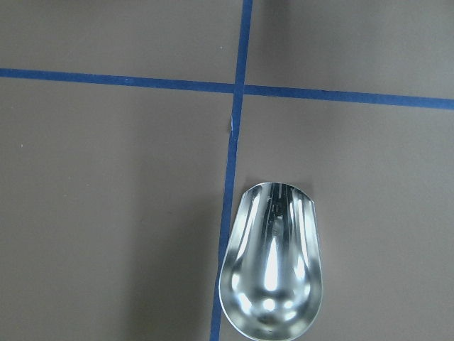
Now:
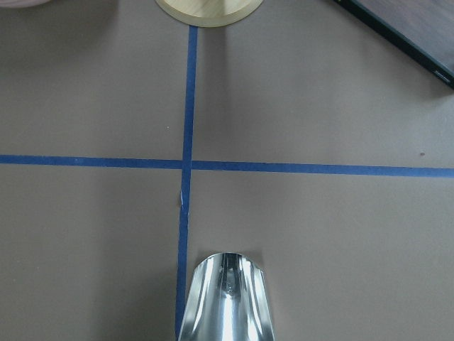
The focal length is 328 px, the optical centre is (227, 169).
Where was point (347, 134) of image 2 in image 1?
[420, 62]
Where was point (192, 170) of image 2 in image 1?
[244, 95]
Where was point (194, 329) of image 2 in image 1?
[239, 257]
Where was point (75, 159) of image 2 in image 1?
[125, 79]
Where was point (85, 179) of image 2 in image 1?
[135, 99]
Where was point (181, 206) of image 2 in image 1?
[230, 132]
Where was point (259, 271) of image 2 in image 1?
[310, 203]
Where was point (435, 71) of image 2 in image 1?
out of view
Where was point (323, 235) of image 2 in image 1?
[381, 171]
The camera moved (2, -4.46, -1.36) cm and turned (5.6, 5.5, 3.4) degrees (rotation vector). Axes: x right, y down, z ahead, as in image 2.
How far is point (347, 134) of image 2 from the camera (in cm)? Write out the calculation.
Same point in image 1: (420, 62)
Lens distortion: small
Corrected for the turn = (420, 62) rotated by (-5.6, -5.5, -3.4) degrees = (370, 91)
Parallax in y = 91 - 134 = -43 px
Pixels from centre = 91 - 169 = -78 px
Depth = (focal length * move down - pixels from centre * move ahead) / parallax = (328 * (-4.46) - (-78) * (-1.36)) / (-43) = (-1462.88 - 106.08) / (-43) = -1568.96 / (-43) = 36.5 cm
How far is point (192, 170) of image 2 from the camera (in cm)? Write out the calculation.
Same point in image 1: (244, 95)
Lens distortion: small
Corrected for the turn = (244, 95) rotated by (-5.6, -5.5, -3.4) degrees = (209, 128)
Parallax in y = 128 - 170 = -42 px
Pixels from centre = 128 - 169 = -41 px
Depth = (focal length * move down - pixels from centre * move ahead) / parallax = (328 * (-4.46) - (-41) * (-1.36)) / (-42) = (-1462.88 - 55.76) / (-42) = -1518.64 / (-42) = 36.2 cm
